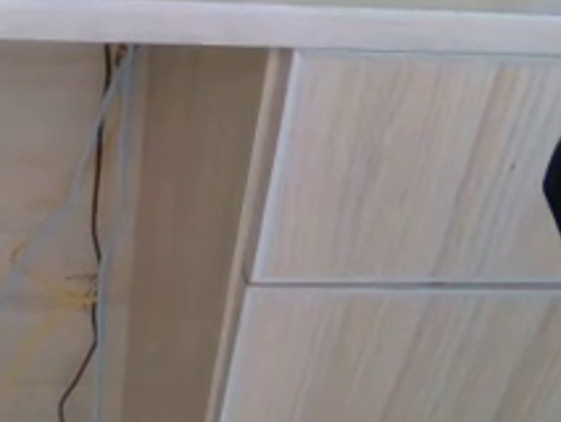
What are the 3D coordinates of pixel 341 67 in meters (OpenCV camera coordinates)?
(0.025, -0.061, 0.379)

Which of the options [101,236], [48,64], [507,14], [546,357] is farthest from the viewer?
[101,236]

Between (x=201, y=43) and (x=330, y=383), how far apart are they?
0.254 meters

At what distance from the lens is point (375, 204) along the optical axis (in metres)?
0.438

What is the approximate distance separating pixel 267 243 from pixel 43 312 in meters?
0.710

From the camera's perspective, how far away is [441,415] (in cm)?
56.8

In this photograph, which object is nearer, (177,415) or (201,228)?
(201,228)

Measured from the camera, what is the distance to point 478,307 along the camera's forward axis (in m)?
0.504

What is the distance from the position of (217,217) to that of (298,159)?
102 mm

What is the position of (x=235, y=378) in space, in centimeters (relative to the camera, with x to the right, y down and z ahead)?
(-2.7, 9.8, 50.9)

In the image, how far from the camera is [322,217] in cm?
43.8

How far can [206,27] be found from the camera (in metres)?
0.347

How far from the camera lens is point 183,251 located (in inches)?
24.25

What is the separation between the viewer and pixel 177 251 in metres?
0.644

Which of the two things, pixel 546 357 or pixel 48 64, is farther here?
pixel 48 64

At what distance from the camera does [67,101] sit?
0.897 m

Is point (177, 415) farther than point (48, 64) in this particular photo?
No

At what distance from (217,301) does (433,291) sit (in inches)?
4.66

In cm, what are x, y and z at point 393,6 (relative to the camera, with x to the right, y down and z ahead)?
(4.6, -8.4, 36.9)

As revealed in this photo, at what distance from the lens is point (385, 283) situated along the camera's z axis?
0.478 metres

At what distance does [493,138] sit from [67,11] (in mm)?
207

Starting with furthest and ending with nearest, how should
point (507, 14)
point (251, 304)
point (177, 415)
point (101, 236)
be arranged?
point (101, 236), point (177, 415), point (251, 304), point (507, 14)

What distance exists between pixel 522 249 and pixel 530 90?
10.3 centimetres
